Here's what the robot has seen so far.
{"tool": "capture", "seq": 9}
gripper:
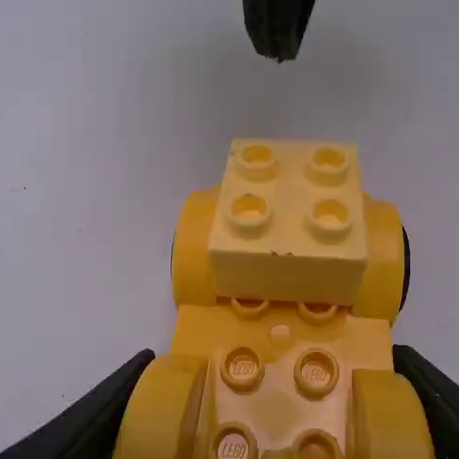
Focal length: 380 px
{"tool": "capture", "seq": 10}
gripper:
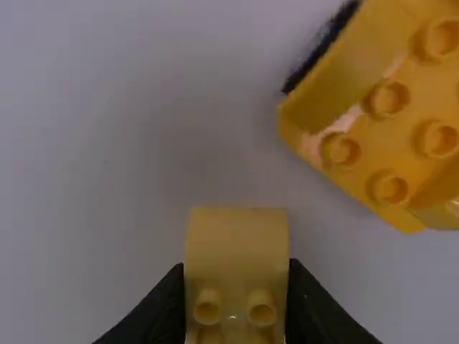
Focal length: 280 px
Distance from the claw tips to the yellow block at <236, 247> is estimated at 2 cm.
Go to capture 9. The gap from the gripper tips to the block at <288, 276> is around 3 cm.
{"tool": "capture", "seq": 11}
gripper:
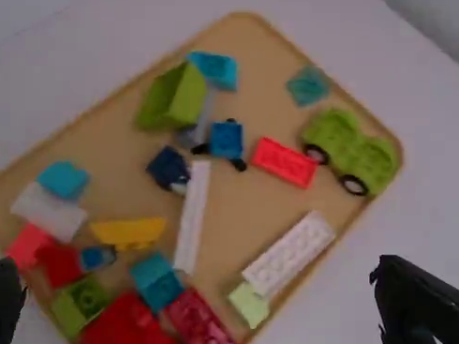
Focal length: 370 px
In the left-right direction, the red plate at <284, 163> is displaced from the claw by 9 cm right.
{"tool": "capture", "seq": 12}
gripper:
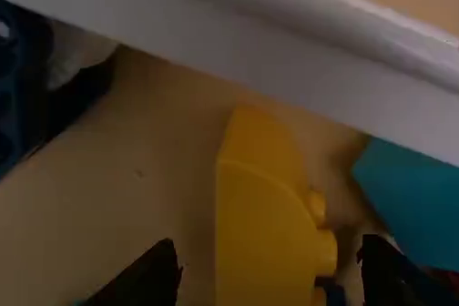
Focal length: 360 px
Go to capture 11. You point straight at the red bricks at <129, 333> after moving 6 cm left and 19 cm down.
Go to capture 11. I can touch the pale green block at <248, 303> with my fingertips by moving 4 cm right, 18 cm down and 14 cm forward.
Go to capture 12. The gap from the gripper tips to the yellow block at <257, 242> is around 3 cm.
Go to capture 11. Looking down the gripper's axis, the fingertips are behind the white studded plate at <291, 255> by 19 cm.
